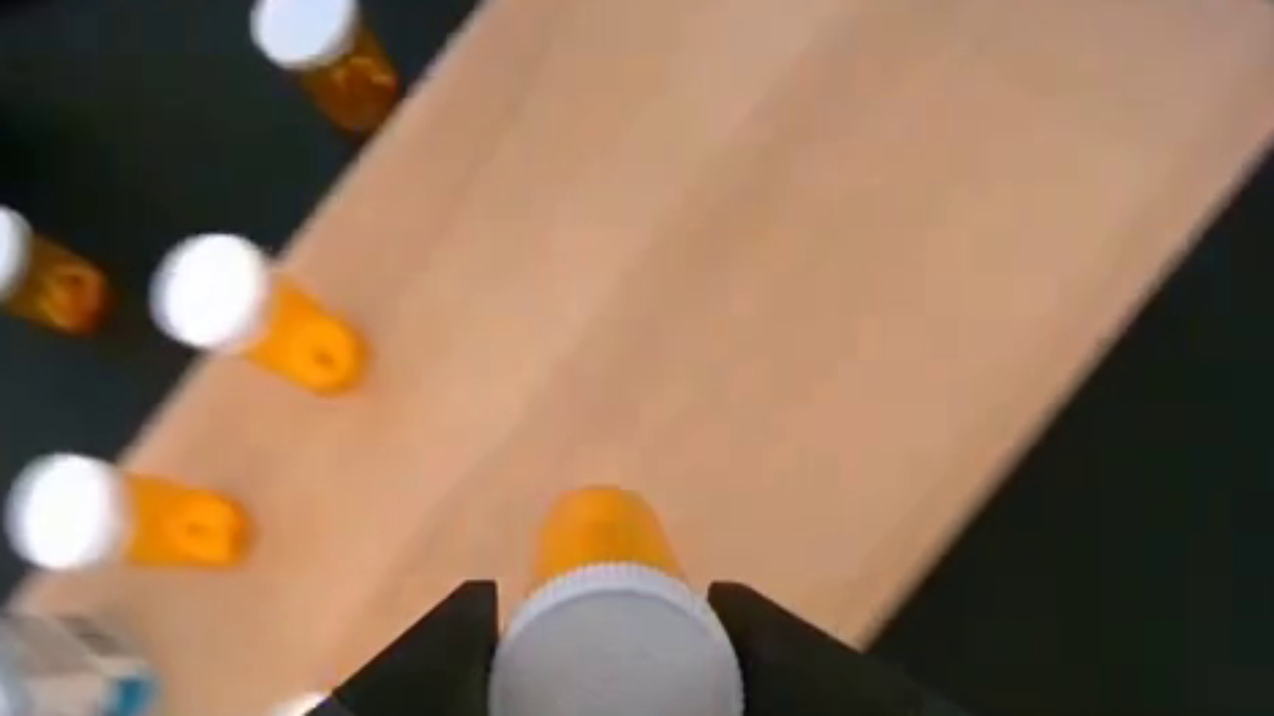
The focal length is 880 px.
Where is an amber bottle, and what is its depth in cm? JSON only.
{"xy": [602, 660], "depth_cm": 8.5}
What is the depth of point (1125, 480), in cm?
33.2
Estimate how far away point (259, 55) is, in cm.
45.3
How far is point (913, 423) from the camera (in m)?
0.22
